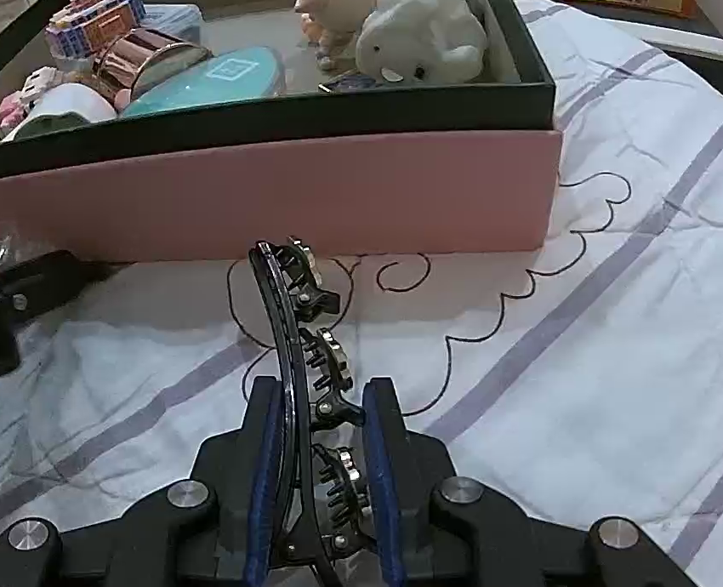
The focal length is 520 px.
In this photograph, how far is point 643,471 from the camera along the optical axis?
0.369 feet

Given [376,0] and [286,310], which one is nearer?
[286,310]

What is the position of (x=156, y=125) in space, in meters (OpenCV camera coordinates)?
(-0.056, -0.046, 0.132)

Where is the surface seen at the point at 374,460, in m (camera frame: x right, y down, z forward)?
(0.003, 0.030, 0.090)

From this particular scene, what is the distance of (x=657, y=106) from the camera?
0.197 metres

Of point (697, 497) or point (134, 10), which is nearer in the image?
point (697, 497)

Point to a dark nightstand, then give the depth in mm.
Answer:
(635,17), 882 mm

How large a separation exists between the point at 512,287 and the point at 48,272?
5.87 inches

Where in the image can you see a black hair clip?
(308, 404)

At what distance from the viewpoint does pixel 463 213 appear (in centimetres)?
15.1

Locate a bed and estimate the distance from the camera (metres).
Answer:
[669,326], 0.136 metres

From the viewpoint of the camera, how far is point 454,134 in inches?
5.09

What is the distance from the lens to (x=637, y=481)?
11.1cm

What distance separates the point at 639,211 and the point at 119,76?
20.6cm

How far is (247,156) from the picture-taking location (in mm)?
138

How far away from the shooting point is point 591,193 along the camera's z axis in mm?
170

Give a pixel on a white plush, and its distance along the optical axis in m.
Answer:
(418,33), 0.182 m

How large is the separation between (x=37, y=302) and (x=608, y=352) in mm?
174

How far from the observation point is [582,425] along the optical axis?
123 mm

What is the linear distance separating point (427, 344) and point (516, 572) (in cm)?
8.7

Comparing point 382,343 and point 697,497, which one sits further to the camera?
point 382,343
